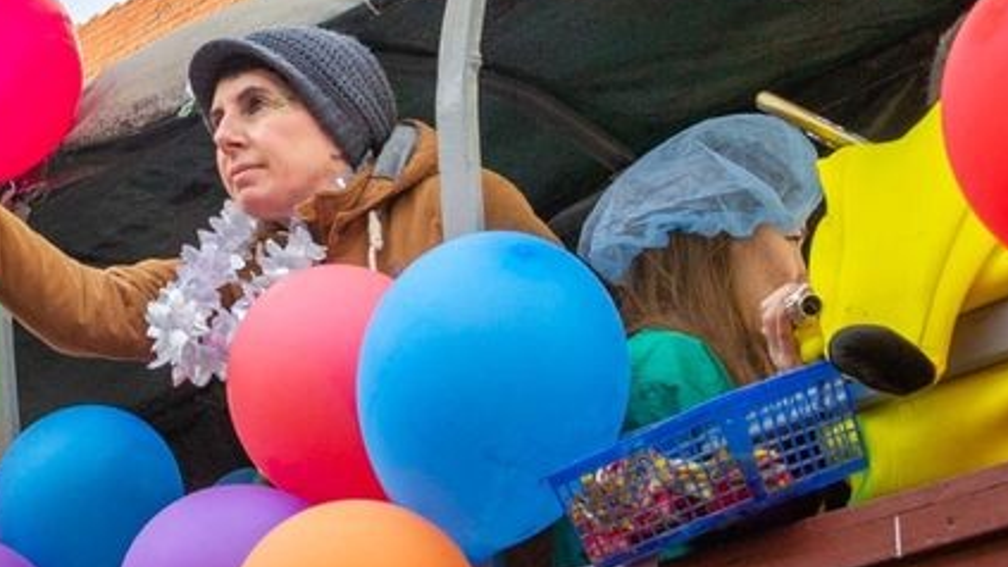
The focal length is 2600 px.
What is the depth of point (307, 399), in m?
3.965
